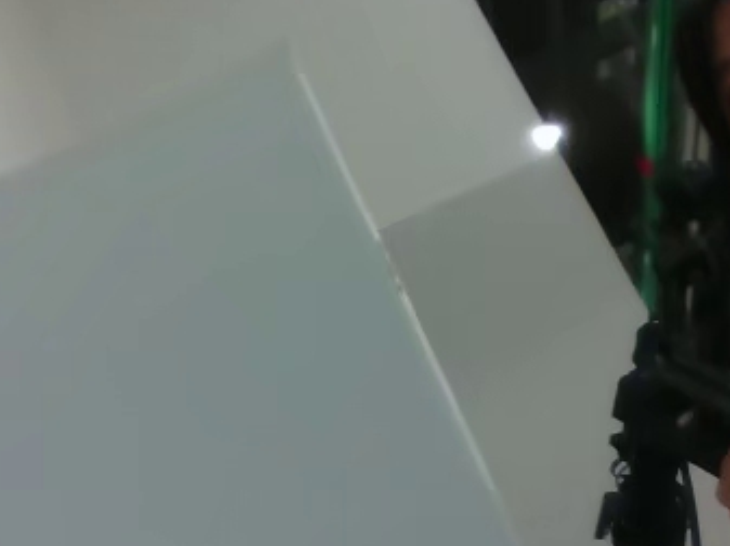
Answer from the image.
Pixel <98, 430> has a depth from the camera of 935 mm.
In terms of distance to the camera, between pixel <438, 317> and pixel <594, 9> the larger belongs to pixel <594, 9>.
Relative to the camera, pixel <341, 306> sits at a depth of 948 mm.
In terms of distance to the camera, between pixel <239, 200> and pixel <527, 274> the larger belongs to pixel <527, 274>.
